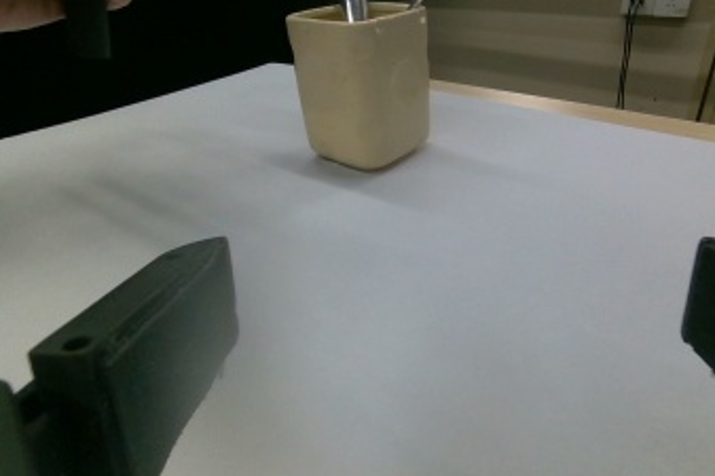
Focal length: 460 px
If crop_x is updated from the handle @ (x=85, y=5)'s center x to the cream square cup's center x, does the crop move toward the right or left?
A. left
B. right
B. right
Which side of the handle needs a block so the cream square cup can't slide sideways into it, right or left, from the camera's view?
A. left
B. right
B. right
